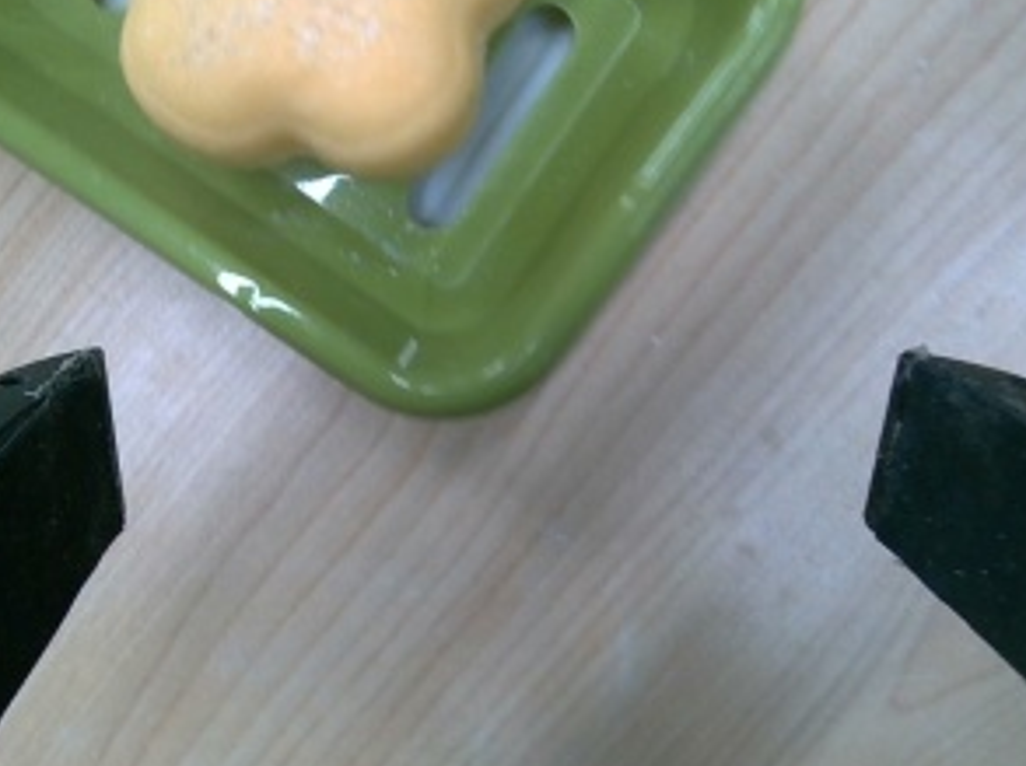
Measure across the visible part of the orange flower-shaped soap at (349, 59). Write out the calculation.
Physical size ≈ 4.9 cm
Edges: (120, 59), (481, 59)
Size in the image = 481 - 120 = 361 px
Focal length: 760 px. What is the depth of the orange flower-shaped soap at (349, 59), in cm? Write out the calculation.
Distance from the camera = focal length · physical size / size in the image = 760 · 4.9 / 361 = 10.3 cm
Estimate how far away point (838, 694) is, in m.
0.154
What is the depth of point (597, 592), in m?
0.155
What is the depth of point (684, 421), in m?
0.146
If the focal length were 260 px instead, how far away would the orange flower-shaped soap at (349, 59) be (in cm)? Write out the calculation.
Distance from the camera = focal length · physical size / size in the image = 260 · 4.9 / 361 = 3.5 cm
